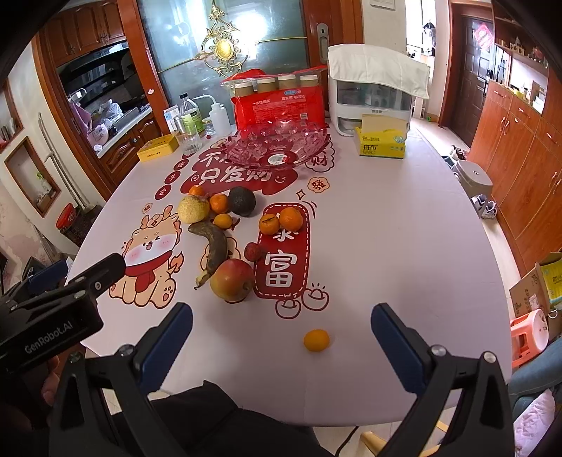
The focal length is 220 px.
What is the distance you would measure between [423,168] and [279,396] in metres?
0.625

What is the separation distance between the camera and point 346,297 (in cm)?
31.7

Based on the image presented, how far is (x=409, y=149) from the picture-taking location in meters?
0.534

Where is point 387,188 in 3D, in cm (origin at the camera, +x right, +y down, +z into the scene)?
(24.5, -12.5, 44.4)

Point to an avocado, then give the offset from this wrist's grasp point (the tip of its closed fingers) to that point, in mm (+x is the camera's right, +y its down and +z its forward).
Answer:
(242, 201), offset (-78, -115, 273)

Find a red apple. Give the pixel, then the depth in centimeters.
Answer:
(232,280), 29.8 centimeters

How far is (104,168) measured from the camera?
1.060 metres

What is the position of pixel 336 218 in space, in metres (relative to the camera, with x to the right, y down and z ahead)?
(0.107, -0.046, 0.409)

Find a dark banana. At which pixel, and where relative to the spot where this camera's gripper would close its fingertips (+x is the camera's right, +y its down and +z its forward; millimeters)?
(214,248), offset (-121, -26, 240)

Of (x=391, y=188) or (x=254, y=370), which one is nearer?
(x=254, y=370)

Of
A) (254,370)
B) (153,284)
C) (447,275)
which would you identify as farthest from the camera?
(153,284)

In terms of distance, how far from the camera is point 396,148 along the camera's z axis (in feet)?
1.576

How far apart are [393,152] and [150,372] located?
634mm

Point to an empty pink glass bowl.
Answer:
[277,146]

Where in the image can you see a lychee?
[253, 251]

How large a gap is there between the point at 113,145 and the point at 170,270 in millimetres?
1523

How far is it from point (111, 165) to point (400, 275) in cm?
180.7

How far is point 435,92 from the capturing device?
1.969 m

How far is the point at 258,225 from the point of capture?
1.385ft

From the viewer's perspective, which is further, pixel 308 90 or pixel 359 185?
pixel 308 90

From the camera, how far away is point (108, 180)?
3.618 ft

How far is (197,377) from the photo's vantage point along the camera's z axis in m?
0.264
